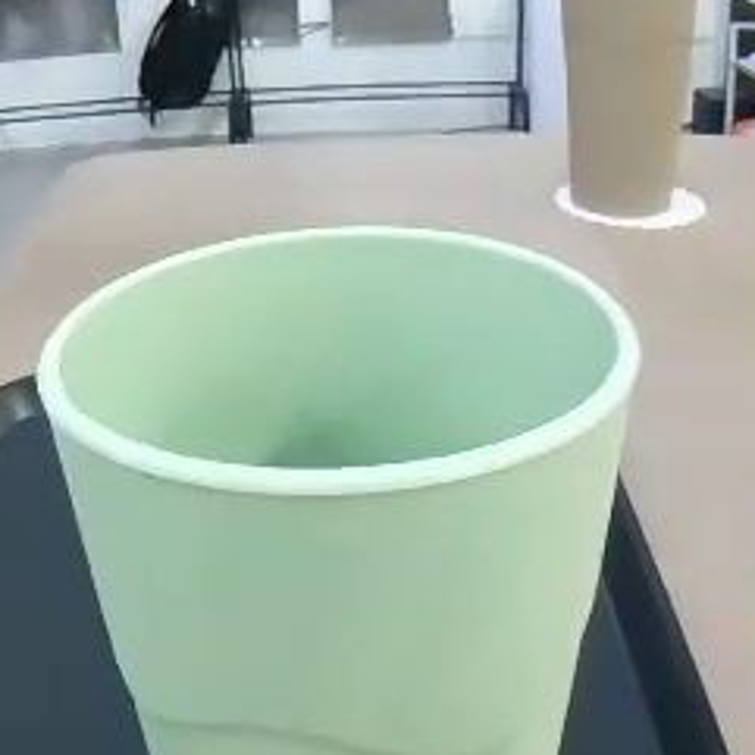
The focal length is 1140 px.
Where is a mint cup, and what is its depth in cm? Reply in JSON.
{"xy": [433, 556], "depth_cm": 13.7}
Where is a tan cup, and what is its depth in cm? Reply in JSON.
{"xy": [628, 7], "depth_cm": 58.8}
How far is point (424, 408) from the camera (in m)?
0.21
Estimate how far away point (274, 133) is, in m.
3.80
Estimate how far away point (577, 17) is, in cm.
61.8
